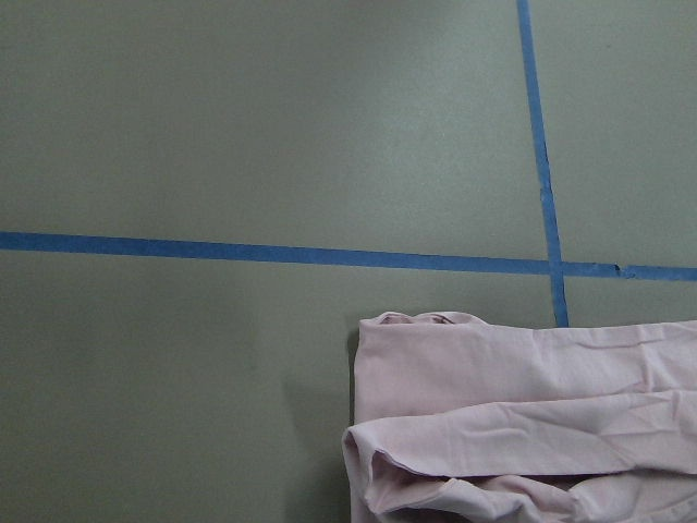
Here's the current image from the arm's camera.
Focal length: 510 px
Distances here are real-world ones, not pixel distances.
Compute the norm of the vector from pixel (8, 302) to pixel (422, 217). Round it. roughly 10 in
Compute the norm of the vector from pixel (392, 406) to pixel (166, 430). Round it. roughly 5 in
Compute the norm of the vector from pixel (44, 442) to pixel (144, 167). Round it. roughly 6 in
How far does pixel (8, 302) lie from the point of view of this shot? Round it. roughly 11 in
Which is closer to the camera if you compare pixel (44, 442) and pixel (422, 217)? pixel (44, 442)
